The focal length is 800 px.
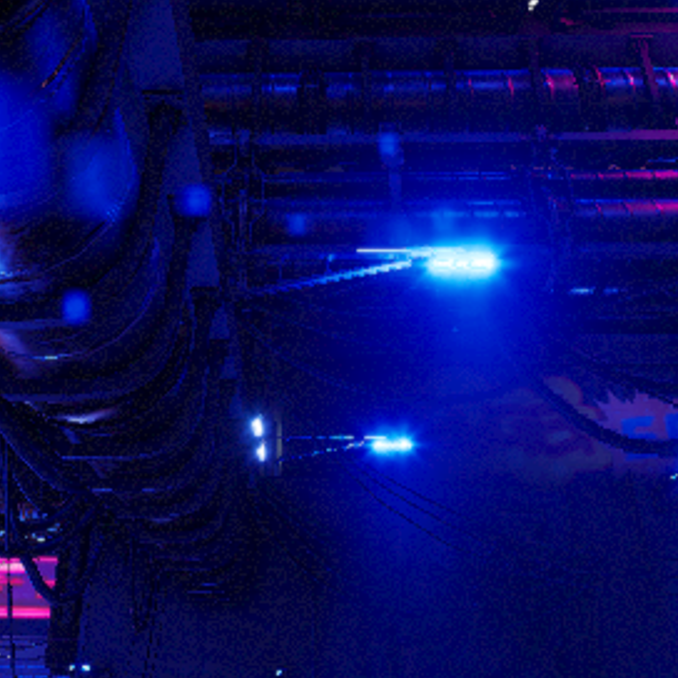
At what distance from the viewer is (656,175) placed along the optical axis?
1457 cm

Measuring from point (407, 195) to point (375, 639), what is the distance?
13.3 meters

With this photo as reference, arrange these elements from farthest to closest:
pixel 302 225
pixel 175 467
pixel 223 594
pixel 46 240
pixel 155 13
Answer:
1. pixel 223 594
2. pixel 302 225
3. pixel 175 467
4. pixel 155 13
5. pixel 46 240

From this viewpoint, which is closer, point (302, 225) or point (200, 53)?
point (302, 225)

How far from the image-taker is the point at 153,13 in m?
5.19

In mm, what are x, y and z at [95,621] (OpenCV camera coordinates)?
(-6263, 6954, 21014)

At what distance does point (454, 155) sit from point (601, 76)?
2.96 meters

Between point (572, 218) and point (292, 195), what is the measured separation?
185 inches

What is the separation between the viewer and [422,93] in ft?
46.1

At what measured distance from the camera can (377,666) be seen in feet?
73.8

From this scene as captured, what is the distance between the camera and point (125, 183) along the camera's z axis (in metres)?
5.28

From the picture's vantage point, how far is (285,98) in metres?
13.9

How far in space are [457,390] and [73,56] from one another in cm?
2327

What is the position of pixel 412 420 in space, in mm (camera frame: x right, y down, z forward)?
(2154, 2283, 26069)

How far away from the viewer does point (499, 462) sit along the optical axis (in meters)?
25.7

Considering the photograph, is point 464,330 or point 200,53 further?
point 464,330

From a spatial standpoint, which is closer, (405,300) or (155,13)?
(155,13)

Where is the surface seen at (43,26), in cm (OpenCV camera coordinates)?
(-146, -155, 362)

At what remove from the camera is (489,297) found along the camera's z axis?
44.7 feet

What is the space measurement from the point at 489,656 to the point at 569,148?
44.0 feet

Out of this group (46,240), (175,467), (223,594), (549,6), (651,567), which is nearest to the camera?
(46,240)

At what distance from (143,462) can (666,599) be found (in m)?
17.1

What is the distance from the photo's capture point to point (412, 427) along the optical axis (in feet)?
85.2
